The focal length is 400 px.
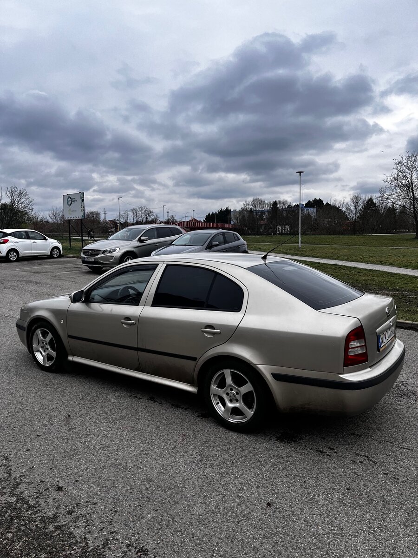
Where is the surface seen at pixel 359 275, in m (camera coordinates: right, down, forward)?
(4.78, -0.13, 12.69)

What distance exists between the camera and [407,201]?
5100 centimetres

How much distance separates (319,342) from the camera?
114 inches

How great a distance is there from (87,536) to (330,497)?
4.82ft

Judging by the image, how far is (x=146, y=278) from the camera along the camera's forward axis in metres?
4.06

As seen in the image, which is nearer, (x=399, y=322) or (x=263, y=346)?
(x=263, y=346)

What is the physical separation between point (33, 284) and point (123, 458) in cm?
1013

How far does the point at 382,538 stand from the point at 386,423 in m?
1.44

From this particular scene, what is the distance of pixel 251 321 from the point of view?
10.5 feet

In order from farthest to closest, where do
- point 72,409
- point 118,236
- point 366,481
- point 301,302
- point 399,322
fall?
1. point 118,236
2. point 399,322
3. point 72,409
4. point 301,302
5. point 366,481

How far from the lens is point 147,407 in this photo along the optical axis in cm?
381

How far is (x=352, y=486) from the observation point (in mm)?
2611

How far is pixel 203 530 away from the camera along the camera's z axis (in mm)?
2232

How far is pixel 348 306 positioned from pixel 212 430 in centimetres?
152

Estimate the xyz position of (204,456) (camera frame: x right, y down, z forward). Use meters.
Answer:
(-0.04, 1.32, 2.96)

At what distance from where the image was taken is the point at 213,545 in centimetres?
213

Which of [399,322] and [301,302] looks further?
[399,322]

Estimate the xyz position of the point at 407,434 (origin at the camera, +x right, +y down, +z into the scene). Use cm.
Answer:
(163, 128, 327)

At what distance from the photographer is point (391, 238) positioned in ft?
170

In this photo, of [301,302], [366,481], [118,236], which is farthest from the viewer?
[118,236]

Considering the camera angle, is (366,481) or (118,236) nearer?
(366,481)

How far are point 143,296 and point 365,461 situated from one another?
2378mm

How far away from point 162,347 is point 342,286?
1846 millimetres
